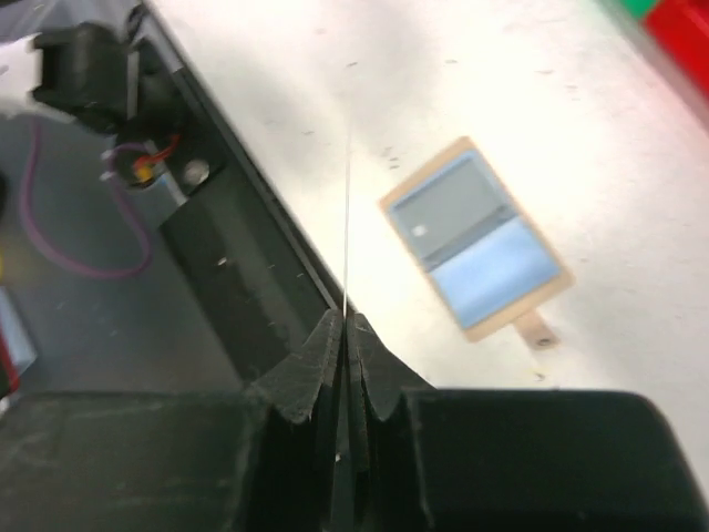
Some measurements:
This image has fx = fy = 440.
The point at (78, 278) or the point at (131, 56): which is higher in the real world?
point at (131, 56)
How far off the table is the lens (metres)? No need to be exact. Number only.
0.41
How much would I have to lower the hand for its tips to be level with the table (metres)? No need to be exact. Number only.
0.27
